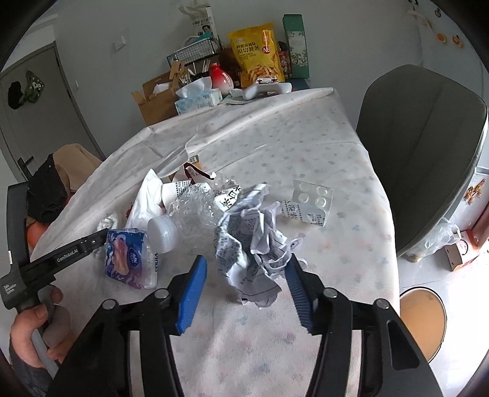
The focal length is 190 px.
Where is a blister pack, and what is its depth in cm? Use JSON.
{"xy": [312, 195], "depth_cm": 18.3}
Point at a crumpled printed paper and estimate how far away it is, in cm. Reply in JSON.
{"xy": [254, 241], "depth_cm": 10.5}
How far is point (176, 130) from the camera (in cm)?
44.4
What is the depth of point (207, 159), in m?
0.288
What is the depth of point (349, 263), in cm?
13.0
